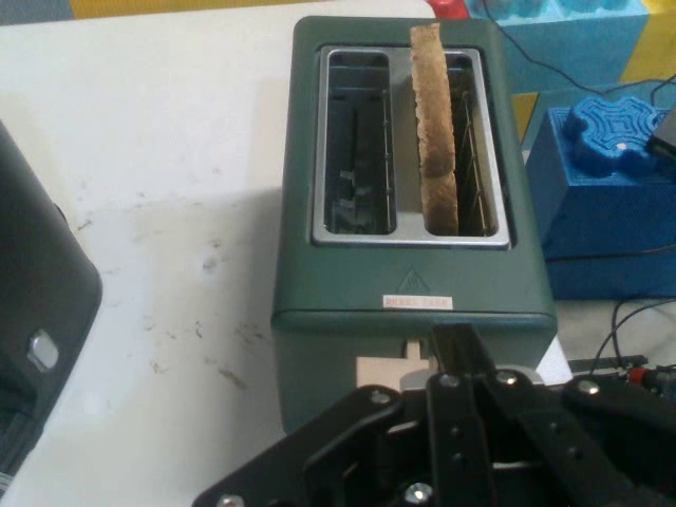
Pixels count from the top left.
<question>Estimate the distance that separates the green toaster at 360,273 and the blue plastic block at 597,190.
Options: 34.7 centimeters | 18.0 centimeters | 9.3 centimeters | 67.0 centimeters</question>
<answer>67.0 centimeters</answer>
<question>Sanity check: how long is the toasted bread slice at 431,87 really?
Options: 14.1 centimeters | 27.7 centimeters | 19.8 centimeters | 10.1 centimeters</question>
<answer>10.1 centimeters</answer>
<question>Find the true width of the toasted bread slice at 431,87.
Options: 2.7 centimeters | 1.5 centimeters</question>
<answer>1.5 centimeters</answer>
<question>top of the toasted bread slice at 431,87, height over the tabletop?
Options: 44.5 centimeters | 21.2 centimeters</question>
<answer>21.2 centimeters</answer>
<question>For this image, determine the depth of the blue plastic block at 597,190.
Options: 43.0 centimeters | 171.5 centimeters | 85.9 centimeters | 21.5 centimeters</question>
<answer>85.9 centimeters</answer>
